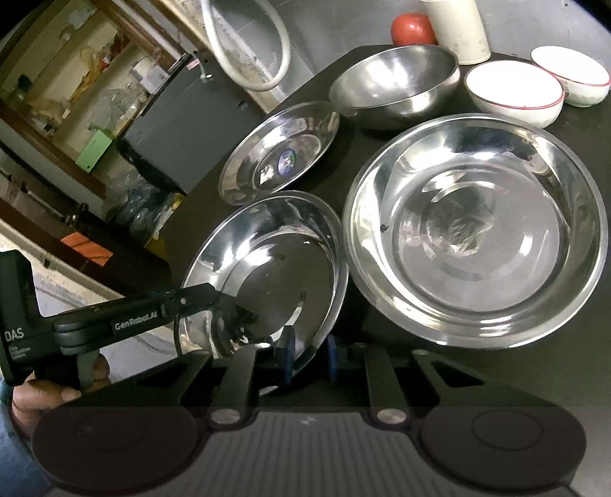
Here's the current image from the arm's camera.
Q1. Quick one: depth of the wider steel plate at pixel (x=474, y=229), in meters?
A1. 0.138

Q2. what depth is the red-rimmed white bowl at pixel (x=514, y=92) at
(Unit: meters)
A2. 0.134

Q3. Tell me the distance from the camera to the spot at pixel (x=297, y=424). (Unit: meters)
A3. 0.053

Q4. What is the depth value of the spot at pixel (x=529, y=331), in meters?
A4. 0.091

